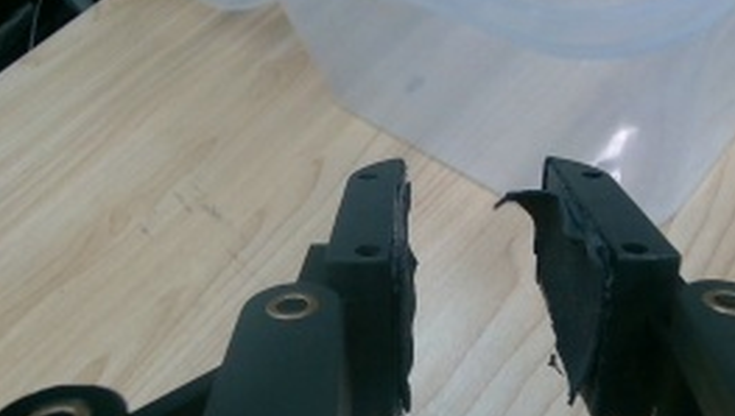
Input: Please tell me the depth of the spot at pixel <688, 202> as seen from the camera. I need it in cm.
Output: 20.2
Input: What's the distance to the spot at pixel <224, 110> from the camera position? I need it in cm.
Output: 31.4
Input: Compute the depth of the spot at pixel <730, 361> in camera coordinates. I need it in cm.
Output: 6.1
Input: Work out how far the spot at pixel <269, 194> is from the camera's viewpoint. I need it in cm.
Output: 27.1
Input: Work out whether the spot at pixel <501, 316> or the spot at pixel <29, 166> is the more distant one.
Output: spot at pixel <29, 166>
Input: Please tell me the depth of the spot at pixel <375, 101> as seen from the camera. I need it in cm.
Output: 25.7
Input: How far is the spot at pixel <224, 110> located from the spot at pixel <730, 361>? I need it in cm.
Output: 28.3
